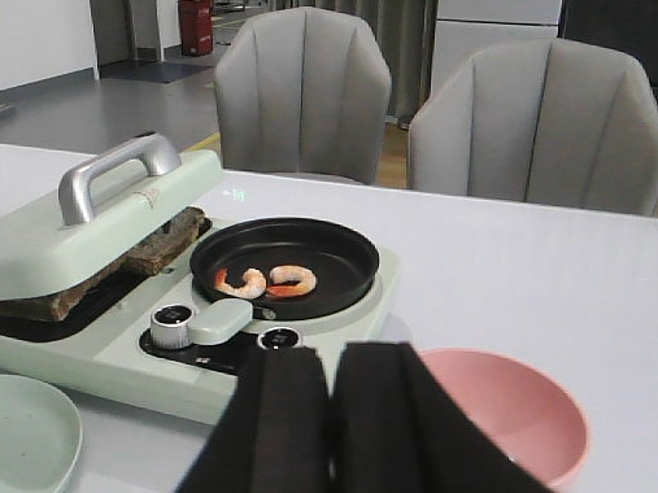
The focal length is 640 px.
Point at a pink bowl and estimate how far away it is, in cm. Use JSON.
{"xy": [531, 418], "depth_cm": 42.8}
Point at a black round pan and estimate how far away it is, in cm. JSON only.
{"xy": [343, 260], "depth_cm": 59.6}
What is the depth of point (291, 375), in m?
0.100
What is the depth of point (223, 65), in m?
1.737
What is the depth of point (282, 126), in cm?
184.6
